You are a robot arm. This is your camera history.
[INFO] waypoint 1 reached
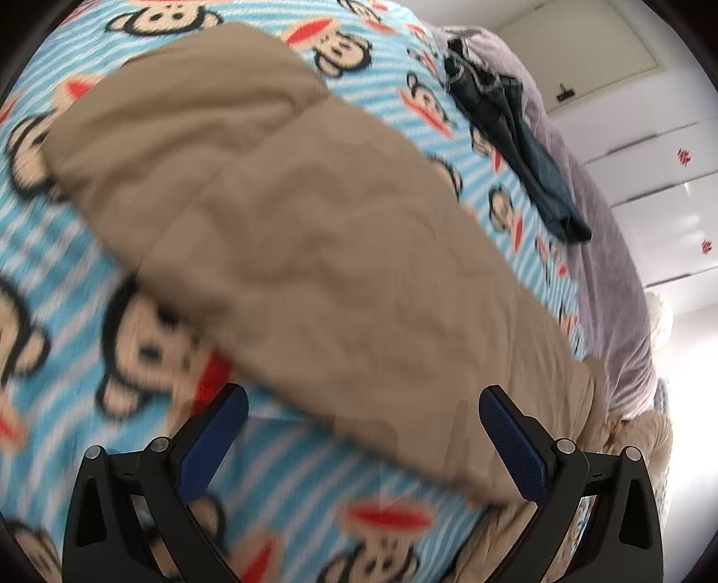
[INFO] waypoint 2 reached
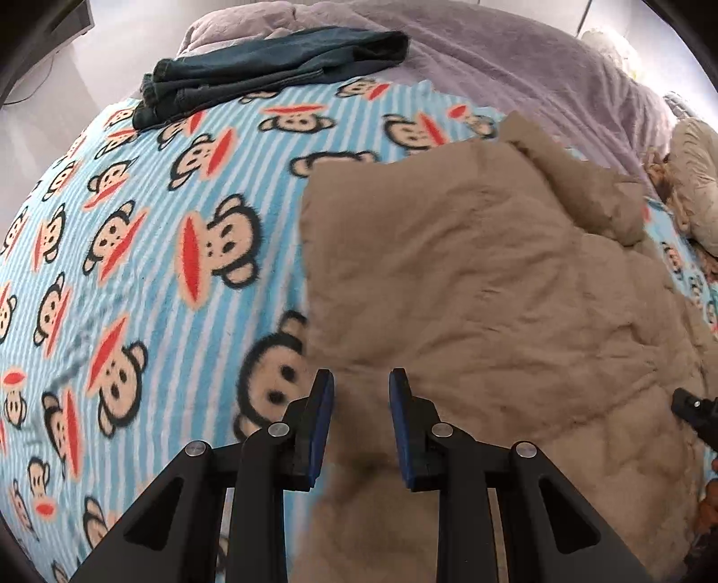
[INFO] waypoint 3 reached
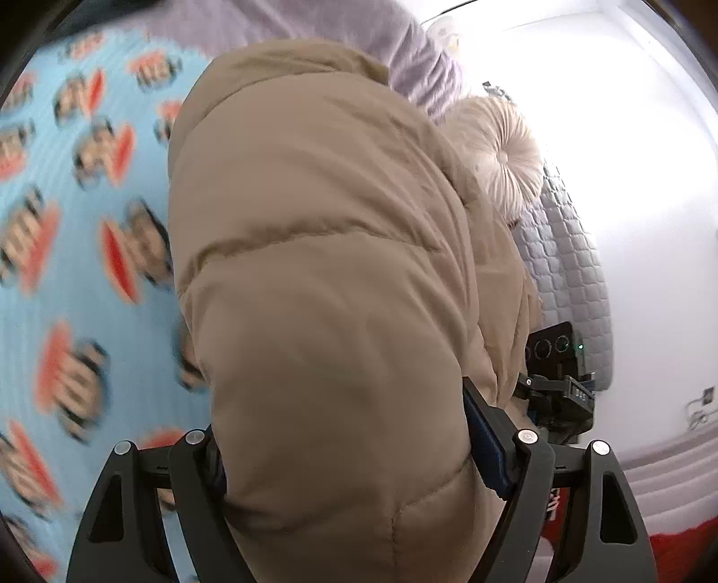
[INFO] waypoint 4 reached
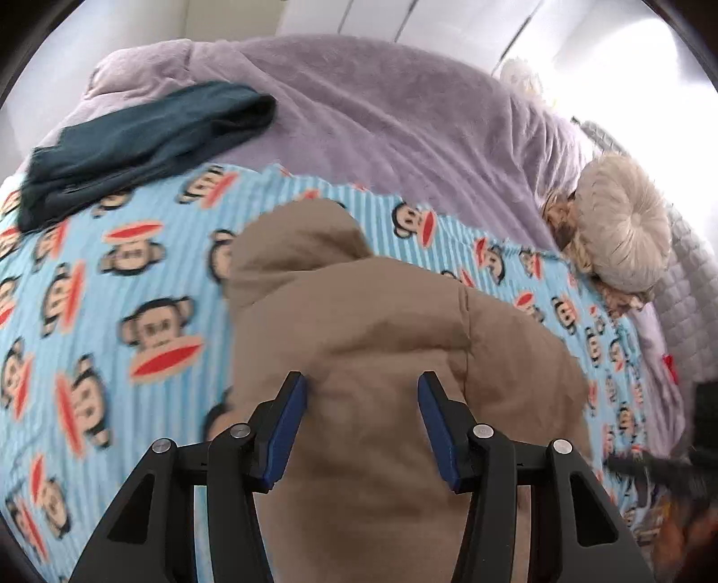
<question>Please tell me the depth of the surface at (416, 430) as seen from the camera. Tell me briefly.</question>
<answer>I'd estimate 105 millimetres.</answer>
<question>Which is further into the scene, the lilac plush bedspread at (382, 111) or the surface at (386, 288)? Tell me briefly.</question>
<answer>The lilac plush bedspread at (382, 111) sits farther back.</answer>
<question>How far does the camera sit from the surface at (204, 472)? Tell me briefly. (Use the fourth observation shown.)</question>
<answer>Depth: 59 millimetres.</answer>
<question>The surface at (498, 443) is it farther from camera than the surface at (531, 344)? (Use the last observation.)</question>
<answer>no</answer>
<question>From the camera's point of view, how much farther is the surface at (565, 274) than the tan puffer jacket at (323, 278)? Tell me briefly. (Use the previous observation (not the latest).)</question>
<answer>The gap is 831 millimetres.</answer>
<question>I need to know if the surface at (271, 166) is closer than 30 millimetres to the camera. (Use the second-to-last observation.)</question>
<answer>no</answer>
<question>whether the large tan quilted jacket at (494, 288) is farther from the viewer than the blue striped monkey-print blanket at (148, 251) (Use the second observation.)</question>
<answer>no</answer>
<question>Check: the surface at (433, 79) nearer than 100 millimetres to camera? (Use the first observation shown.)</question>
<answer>no</answer>
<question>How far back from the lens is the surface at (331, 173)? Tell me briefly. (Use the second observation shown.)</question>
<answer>It's roughly 155 millimetres from the lens.</answer>
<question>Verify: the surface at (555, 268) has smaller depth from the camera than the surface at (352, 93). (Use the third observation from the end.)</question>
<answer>yes</answer>
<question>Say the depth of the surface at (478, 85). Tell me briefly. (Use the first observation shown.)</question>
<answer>About 239 millimetres from the camera.</answer>
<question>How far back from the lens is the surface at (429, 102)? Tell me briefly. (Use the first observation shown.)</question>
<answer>The surface at (429, 102) sits about 164 millimetres away.</answer>
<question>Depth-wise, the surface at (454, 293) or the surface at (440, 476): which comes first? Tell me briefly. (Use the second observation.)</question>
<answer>The nearer one is the surface at (440, 476).</answer>
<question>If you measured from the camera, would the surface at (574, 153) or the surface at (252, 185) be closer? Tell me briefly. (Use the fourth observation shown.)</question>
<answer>The surface at (252, 185) is nearer.</answer>
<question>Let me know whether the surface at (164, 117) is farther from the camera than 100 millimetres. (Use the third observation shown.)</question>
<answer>yes</answer>
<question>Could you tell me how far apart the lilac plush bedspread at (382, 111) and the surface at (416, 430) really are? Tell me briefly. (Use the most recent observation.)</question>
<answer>The distance is about 617 millimetres.</answer>
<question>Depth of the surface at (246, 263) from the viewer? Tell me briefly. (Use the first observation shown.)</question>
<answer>74 millimetres or so.</answer>
